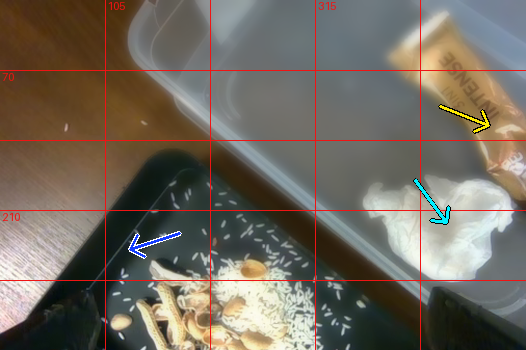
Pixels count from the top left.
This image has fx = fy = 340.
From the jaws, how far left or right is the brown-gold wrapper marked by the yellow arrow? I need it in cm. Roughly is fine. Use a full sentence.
The off-center distance of the brown-gold wrapper marked by the yellow arrow from the gripper centerline is 15 cm to the right.
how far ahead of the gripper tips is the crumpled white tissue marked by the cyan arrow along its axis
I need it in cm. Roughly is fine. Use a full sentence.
Measured along the approach axis, the fingertips are short of the crumpled white tissue marked by the cyan arrow by 10 cm.
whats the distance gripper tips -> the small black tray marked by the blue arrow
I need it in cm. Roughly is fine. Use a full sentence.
The small black tray marked by the blue arrow is located 21 cm from the end effector's fingertips.
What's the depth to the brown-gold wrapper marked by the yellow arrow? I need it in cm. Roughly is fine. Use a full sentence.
Along the camera's viewing axis, the brown-gold wrapper marked by the yellow arrow is 23 cm out.
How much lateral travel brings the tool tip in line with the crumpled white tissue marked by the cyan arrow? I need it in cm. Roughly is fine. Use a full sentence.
For the fingers to line up with the crumpled white tissue marked by the cyan arrow, the hand should shift 11 cm to the right.
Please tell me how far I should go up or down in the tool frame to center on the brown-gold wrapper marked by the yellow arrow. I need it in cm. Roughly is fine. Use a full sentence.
Measured in the wrist cam image, the brown-gold wrapper marked by the yellow arrow's vertical distance from the end effector's aim line is 1 cm up.
